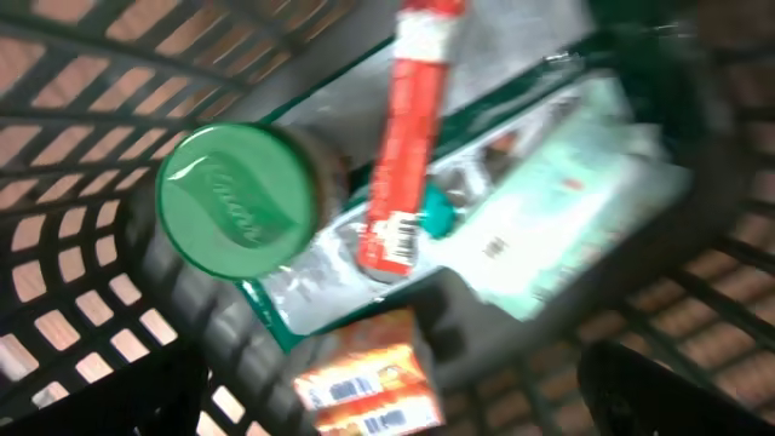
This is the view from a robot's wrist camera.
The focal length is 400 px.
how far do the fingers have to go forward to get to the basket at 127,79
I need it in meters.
0.084
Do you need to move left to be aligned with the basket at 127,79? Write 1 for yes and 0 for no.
1
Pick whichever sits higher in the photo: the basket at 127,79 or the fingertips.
the basket at 127,79
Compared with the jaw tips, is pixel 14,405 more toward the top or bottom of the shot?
bottom
